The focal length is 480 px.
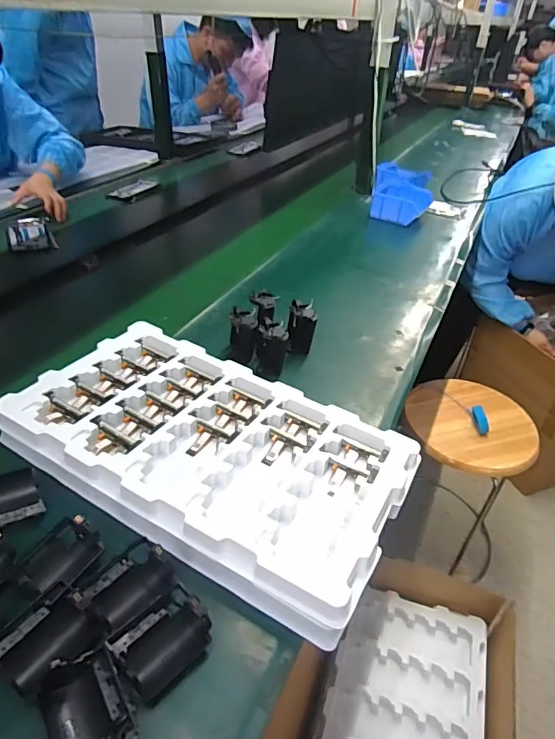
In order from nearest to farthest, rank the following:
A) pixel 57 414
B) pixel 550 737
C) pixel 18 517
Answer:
1. pixel 18 517
2. pixel 57 414
3. pixel 550 737

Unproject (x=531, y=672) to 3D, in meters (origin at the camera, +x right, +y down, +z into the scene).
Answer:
(0.566, 0.676, 1.061)

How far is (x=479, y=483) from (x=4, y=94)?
1694mm

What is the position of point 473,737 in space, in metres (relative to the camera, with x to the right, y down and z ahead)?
(0.305, 0.574, 0.740)

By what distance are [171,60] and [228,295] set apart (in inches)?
62.94

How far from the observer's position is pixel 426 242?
1244 mm

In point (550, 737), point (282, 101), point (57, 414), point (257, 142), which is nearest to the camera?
point (57, 414)

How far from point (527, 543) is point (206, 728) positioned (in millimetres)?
1250

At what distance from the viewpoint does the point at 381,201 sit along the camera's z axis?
1.20m

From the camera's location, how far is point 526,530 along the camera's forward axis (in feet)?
4.49

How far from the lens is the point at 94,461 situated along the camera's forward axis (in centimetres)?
47.9

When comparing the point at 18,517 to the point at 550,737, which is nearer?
the point at 18,517

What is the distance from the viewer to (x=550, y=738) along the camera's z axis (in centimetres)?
94.6

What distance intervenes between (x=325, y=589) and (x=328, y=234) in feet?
2.93

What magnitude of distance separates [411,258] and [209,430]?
911 mm

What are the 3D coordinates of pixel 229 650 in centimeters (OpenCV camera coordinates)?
(-4.0, 23.4, 39.6)

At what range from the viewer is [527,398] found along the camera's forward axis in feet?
4.51

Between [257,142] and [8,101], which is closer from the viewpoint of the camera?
[8,101]

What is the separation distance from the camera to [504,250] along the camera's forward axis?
1.31 meters

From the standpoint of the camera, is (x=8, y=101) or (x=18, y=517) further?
(x=8, y=101)

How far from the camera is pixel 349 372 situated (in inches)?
28.84

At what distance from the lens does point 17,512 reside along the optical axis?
46.9 centimetres

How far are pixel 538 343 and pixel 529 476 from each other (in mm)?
407
